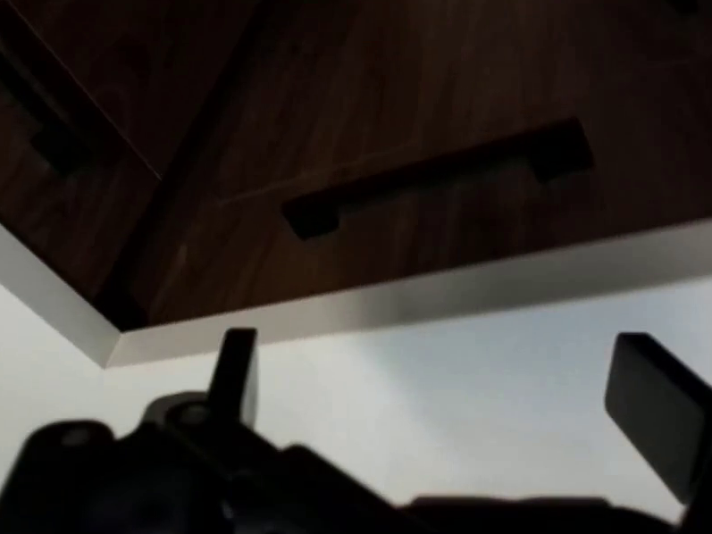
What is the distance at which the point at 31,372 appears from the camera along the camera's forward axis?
1.746 feet

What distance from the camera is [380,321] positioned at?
0.417 metres

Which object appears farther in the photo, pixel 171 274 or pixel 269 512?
pixel 171 274

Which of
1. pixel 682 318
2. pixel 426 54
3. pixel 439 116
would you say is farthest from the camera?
pixel 426 54

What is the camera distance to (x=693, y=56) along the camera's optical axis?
451mm

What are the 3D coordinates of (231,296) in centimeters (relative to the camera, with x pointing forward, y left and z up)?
(50.8, 9.8, -2.4)

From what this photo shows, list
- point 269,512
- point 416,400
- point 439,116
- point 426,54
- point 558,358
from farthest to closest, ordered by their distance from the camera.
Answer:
1. point 426,54
2. point 439,116
3. point 416,400
4. point 558,358
5. point 269,512

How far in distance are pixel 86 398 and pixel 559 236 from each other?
0.406m

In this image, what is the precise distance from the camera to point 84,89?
1.819ft

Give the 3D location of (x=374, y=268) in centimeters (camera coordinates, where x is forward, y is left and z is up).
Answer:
(45.4, -1.2, -0.1)

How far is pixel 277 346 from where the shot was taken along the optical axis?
0.453m

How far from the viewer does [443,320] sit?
1.300 feet

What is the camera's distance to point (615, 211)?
39.0 cm

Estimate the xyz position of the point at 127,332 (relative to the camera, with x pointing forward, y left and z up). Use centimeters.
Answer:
(53.3, 19.1, -5.5)

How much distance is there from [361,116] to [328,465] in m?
0.542

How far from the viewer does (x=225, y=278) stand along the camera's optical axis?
0.530m

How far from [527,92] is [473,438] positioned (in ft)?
0.866

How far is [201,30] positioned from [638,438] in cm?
69.1

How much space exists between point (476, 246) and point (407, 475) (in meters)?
0.242

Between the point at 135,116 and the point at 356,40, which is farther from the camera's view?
the point at 356,40

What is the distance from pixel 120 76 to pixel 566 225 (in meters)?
0.422

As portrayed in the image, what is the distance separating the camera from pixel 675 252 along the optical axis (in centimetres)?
35.2

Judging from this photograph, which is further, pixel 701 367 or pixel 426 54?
pixel 426 54
